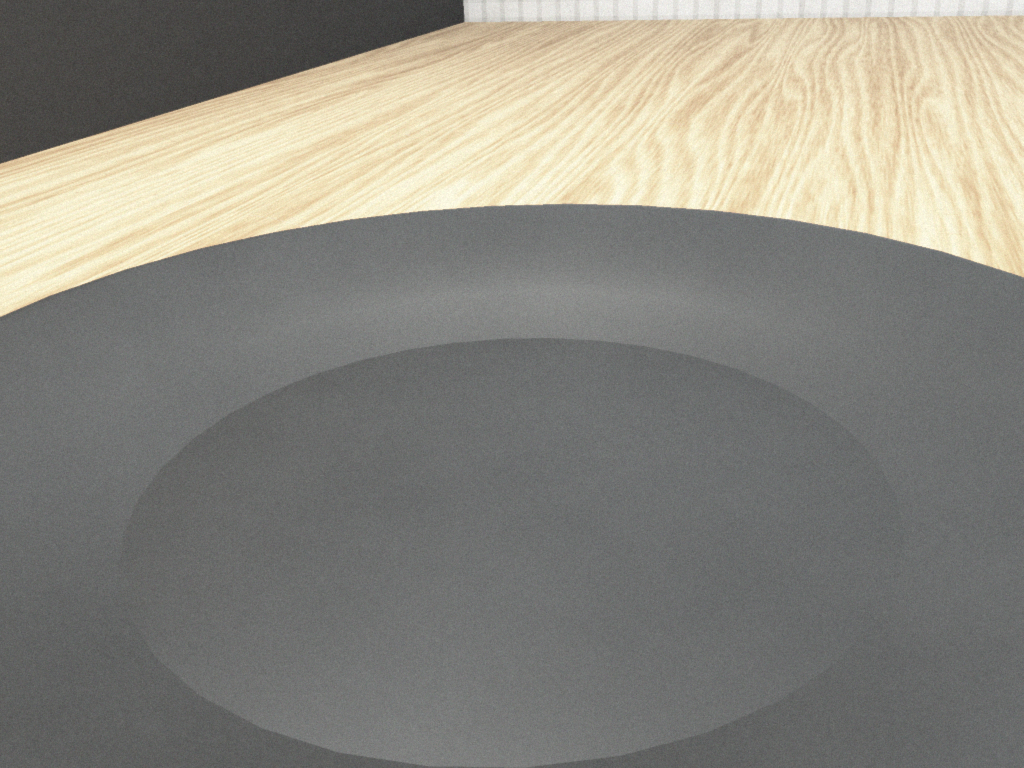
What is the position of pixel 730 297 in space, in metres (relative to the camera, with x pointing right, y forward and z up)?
(0.055, 0.253, 0.022)

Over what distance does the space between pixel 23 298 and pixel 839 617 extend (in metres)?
0.27

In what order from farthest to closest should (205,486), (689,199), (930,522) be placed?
(689,199), (205,486), (930,522)

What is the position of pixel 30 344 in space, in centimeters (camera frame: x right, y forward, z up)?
(-10.6, 21.9, 0.9)

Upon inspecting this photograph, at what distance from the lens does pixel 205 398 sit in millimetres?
224

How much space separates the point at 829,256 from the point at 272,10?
1.896 feet

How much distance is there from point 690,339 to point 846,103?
0.37 metres

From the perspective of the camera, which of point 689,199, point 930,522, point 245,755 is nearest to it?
point 245,755

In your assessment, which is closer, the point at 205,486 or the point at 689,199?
the point at 205,486

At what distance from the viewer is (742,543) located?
0.553 ft

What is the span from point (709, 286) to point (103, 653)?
0.17 meters

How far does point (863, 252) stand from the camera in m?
0.25

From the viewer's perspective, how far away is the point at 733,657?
14.3 centimetres

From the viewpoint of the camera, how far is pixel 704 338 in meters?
0.24

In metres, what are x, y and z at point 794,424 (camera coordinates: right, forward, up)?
(0.058, 0.206, -0.008)

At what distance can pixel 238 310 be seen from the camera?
251 mm

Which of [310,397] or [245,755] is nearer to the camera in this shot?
[245,755]

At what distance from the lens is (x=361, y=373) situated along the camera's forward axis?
23.9 cm

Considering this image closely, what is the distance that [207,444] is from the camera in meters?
0.21

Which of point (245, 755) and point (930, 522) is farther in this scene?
point (930, 522)

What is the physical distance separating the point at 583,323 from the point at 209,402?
9.4 centimetres

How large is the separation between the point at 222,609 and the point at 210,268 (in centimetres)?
12.5

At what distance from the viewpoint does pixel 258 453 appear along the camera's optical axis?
0.671 feet
